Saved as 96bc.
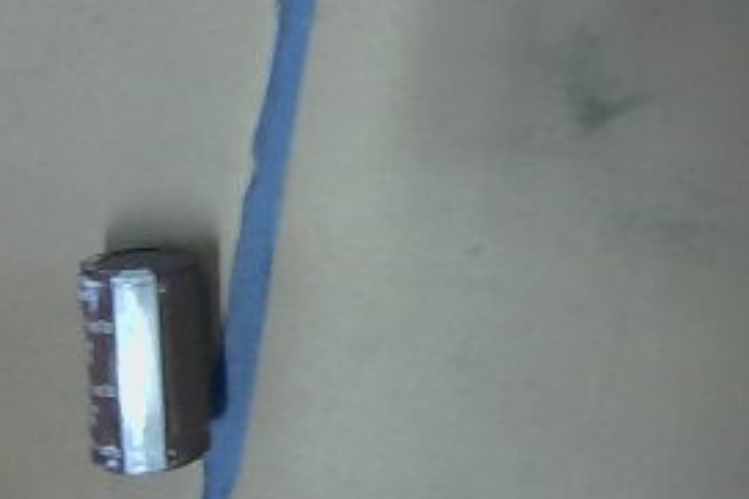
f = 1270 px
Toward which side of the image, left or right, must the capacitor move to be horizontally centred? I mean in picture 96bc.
Right.

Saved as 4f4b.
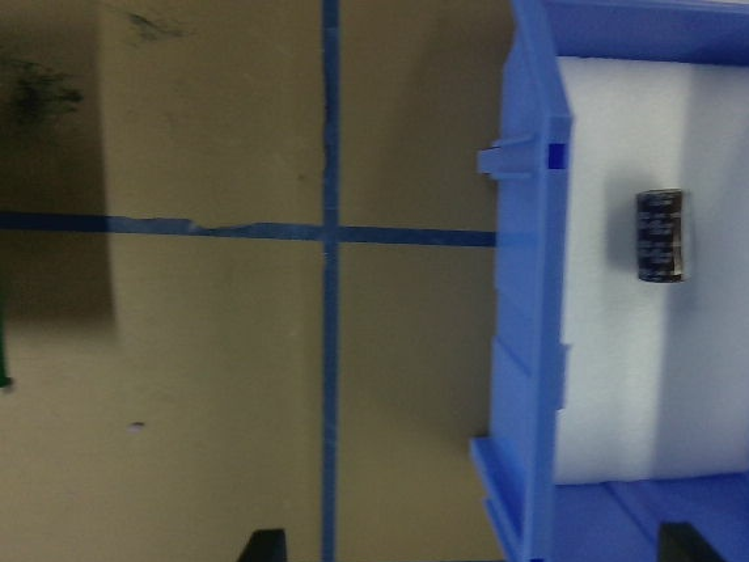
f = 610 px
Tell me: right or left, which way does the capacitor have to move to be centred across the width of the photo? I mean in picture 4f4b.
Left.

